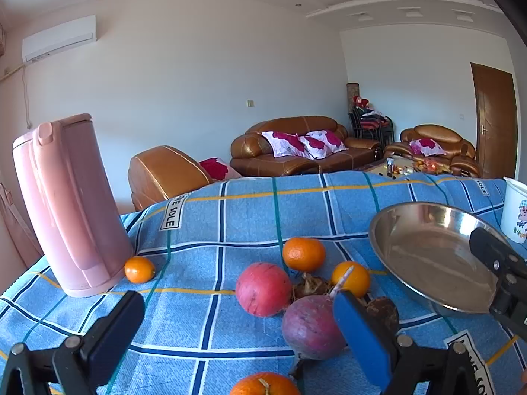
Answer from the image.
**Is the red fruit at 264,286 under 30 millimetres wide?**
No.

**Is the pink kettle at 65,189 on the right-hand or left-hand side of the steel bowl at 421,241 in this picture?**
Left.

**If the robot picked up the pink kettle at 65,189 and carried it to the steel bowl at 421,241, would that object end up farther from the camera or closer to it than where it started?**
Farther.

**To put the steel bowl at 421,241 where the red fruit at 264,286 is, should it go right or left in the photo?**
Left.

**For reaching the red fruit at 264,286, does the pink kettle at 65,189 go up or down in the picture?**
Down.

